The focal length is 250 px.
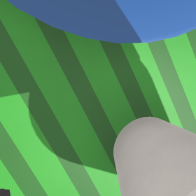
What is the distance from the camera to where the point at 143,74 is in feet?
0.610

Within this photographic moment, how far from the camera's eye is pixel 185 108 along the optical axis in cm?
19.5

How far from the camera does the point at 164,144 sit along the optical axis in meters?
0.123

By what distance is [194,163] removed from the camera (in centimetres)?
9.3

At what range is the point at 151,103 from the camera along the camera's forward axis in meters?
0.191

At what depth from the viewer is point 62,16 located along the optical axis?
155 mm

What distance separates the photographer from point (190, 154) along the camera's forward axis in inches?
4.00

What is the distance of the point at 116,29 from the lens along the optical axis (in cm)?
16.0

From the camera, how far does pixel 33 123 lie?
0.183 metres
